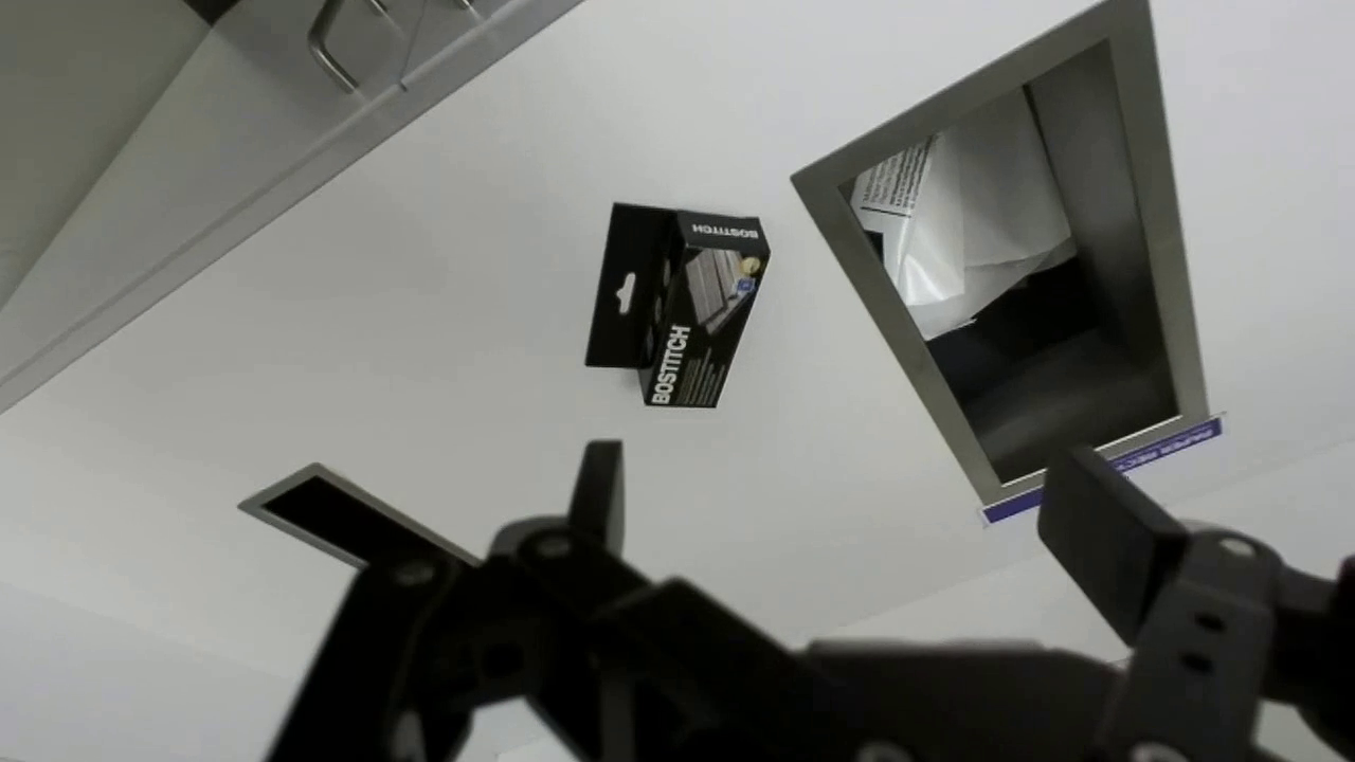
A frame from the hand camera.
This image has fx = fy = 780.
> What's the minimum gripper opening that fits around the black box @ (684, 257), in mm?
79
